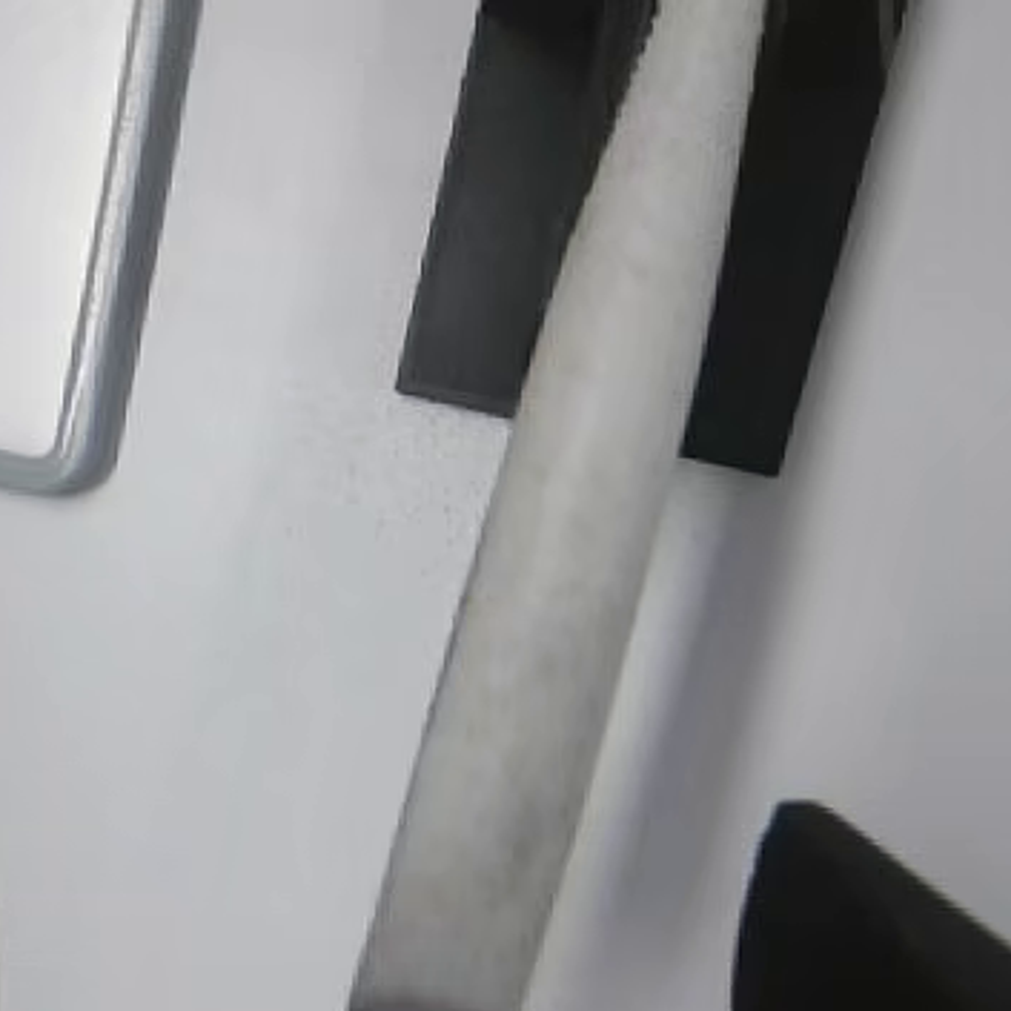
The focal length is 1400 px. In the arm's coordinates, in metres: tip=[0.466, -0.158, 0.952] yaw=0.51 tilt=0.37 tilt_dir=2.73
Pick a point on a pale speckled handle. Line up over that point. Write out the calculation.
Pale speckled handle: at (519, 717)
Going straight down, the gripper lands at: (420, 847)
Error right in the picture ≈ 0.010 m
Error up in the picture ≈ 0.014 m
Picture right, in the arm's axes = (cos(yaw), sin(yaw)) = (cos(0.51), sin(0.51)) = (0.873, 0.488)
Picture up, in the arm's axes = (-sin(yaw), cos(yaw)) = (-0.488, 0.873)
Move = error right · picture right + error up · picture up = 0.010 · (0.873, 0.488) + 0.014 · (-0.488, 0.873) = (0.002, 0.017) m
New position = tip + move = (0.466, -0.158) + (0.002, 0.017) = (0.468, -0.141) m
Distance to move = √(0.002² + 0.017²) = 0.017 m
Lined up already (within 0.02 m)? 0.017 < 0.02, so yes
